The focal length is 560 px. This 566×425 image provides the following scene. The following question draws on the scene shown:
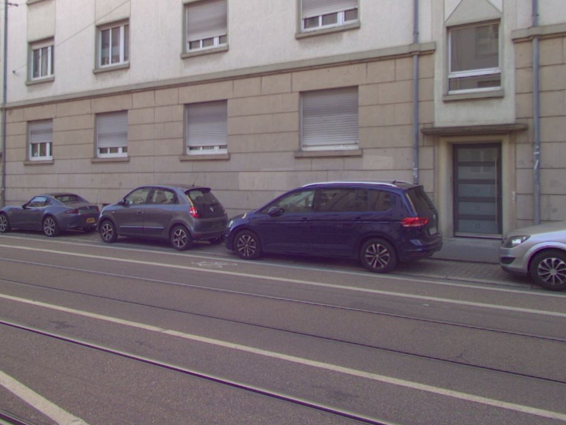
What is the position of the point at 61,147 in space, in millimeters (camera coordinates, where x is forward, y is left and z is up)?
(20614, 8537, 2424)

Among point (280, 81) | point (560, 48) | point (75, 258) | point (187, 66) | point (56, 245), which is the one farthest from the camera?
point (187, 66)

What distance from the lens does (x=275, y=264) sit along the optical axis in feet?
38.5

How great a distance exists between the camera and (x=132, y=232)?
1400 cm

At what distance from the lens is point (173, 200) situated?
1338 cm

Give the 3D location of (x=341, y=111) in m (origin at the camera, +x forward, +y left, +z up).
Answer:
(15.48, -1.54, 2.65)

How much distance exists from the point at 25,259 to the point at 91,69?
36.6 ft

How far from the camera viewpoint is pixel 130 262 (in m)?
10.6

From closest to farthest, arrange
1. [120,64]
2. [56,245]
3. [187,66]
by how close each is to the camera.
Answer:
[56,245], [187,66], [120,64]

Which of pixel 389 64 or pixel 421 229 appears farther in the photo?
pixel 389 64

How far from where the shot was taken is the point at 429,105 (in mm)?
14258

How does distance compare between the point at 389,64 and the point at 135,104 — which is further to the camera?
the point at 135,104

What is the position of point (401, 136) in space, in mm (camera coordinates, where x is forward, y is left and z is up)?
(14571, -2869, 1838)

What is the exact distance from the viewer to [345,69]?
15.2 m

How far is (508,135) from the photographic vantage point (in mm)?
13521

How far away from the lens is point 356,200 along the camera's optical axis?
11.1 meters

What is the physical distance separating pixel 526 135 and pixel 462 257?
3214 millimetres

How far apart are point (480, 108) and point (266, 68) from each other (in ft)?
18.7

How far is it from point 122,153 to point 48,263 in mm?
9974

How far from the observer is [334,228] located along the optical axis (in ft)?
36.6

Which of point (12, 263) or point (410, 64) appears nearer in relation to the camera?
point (12, 263)

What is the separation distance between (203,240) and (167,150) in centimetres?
563

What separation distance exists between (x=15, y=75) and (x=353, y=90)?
1479 cm
